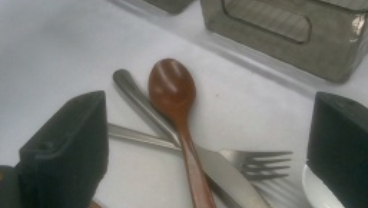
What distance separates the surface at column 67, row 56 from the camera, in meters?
0.349 meters

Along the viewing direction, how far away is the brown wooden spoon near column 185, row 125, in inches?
9.7 inches

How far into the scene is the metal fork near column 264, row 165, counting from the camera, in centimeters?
23.0 centimeters

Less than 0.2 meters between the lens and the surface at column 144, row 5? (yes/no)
no

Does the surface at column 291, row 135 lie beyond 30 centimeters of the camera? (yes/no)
no

